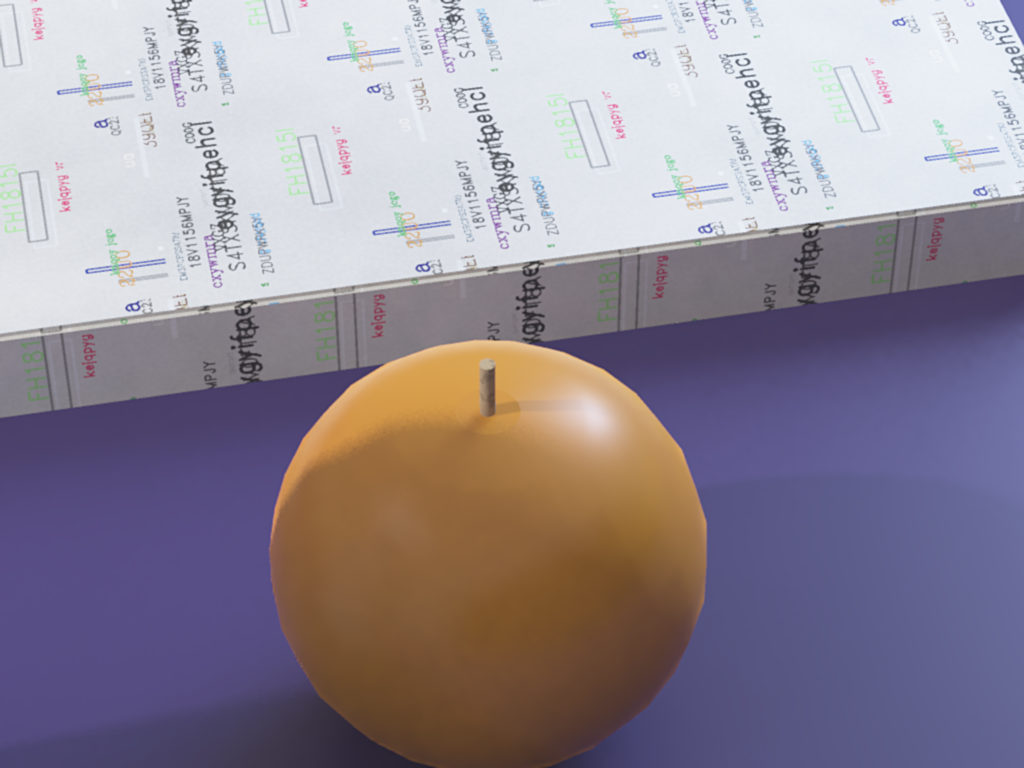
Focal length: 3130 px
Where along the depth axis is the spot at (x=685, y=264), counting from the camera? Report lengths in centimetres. 58.8 centimetres.
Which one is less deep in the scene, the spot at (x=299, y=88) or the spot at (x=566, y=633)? The spot at (x=566, y=633).
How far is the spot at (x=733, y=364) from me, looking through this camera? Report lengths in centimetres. 59.0 centimetres.
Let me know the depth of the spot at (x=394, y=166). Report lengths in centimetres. 60.0 centimetres.
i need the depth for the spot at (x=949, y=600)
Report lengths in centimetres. 54.7 centimetres.
